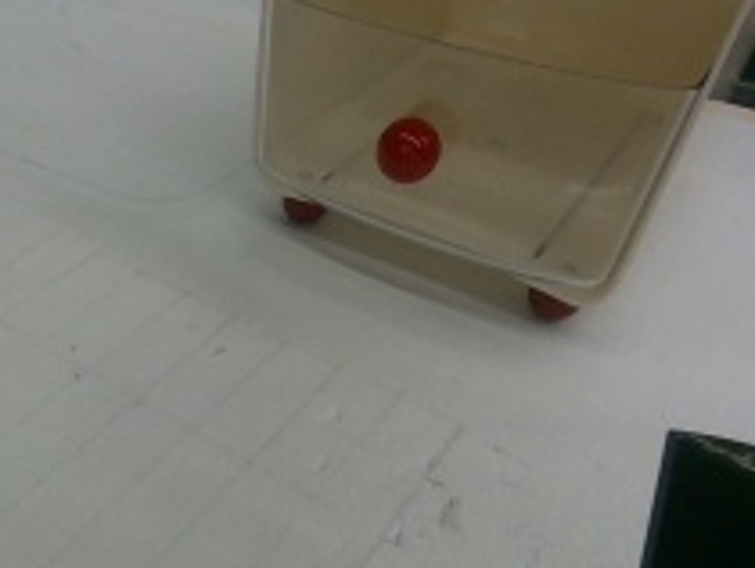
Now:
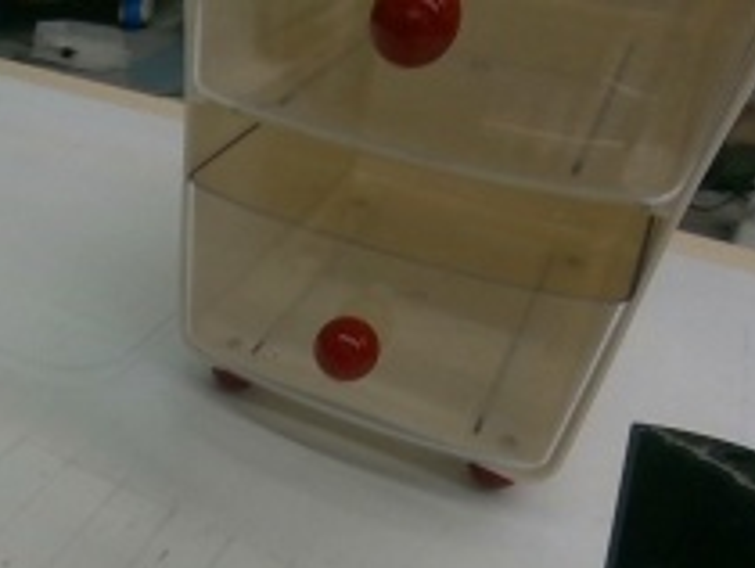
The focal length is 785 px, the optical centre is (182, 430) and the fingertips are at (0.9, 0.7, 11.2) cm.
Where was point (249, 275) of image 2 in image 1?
[326, 115]
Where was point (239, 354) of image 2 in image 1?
[308, 182]
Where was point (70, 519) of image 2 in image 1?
[135, 317]
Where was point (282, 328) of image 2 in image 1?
[353, 165]
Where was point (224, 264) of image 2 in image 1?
[301, 98]
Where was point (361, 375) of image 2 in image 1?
[420, 178]
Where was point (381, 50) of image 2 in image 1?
out of view
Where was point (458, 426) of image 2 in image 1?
[519, 252]
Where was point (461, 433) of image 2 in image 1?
[522, 257]
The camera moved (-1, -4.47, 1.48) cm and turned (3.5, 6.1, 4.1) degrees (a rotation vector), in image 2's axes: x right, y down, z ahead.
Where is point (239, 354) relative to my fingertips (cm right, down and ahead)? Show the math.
In image 1: (308, 182)
Lens distortion: small
Without the rotation = (308, 182) rotated by (-3.5, -6.1, -4.1) degrees = (206, 231)
Parallax in y = 231 - 354 = -123 px
Pixels from centre = 231 - 430 = -199 px
Depth = (focal length * move down - pixels from centre * move ahead) / parallax = (785 * (-4.47) - (-199) * 1.48) / (-123) = (-3508.95 - (-294.52)) / (-123) = -3214.43 / (-123) = 26.1 cm
Right of the camera = (x - centre x) * depth / focal length = (239 - 182) * 26.1 / 785 = 1.9 cm
Down from the camera = (y - centre y) * depth / focal length = (354 - 430) * 26.1 / 785 = -2.5 cm
From the fingertips = (right, down, depth) - fingertips = (1.9, -2.5, 26.1) - (0.9, 0.7, 11.2) = (1.0, -3.2, 14.9) cm
Between the fingers? no
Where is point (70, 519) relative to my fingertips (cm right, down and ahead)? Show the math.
In image 1: (135, 317)
Lens distortion: small
Without the rotation = (135, 317) rotated by (-3.5, -6.1, -4.1) degrees = (45, 371)
Parallax in y = 371 - 519 = -148 px
Pixels from centre = 371 - 430 = -59 px
Depth = (focal length * move down - pixels from centre * move ahead) / parallax = (785 * (-4.47) - (-59) * 1.48) / (-148) = (-3508.95 - (-87.32)) / (-148) = -3421.63 / (-148) = 23.1 cm
Right of the camera = (x - centre x) * depth / focal length = (70 - 182) * 23.1 / 785 = -3.3 cm
Down from the camera = (y - centre y) * depth / focal length = (519 - 430) * 23.1 / 785 = 2.6 cm
From the fingertips = (right, down, depth) - fingertips = (-3.3, 2.6, 23.1) - (0.9, 0.7, 11.2) = (-4.2, 1.9, 11.9) cm
Between the fingers? no
